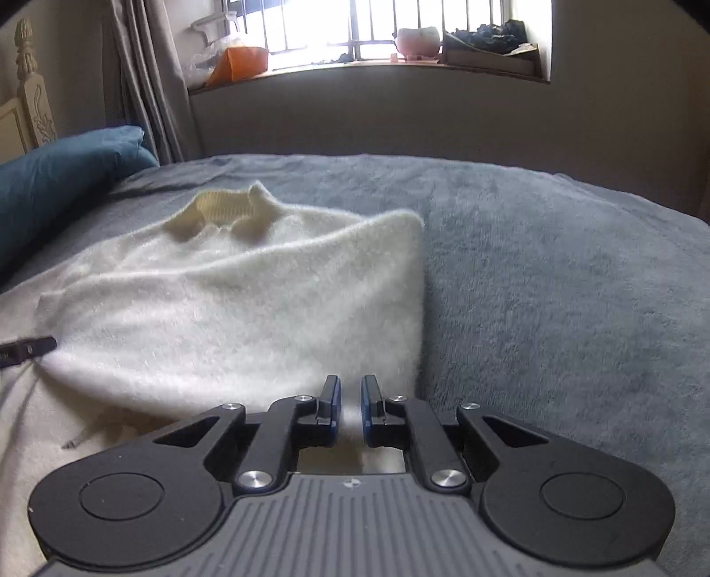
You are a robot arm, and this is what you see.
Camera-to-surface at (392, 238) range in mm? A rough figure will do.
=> 251mm.
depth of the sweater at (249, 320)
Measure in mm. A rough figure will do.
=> 219mm.
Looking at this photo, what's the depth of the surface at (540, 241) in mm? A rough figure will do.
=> 297mm.
